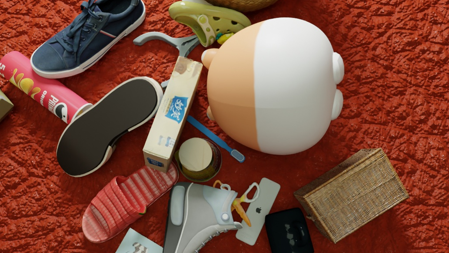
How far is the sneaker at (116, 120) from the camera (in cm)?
88.4
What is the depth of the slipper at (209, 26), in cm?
88.3
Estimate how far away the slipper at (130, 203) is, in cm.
86.7
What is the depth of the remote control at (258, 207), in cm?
87.5
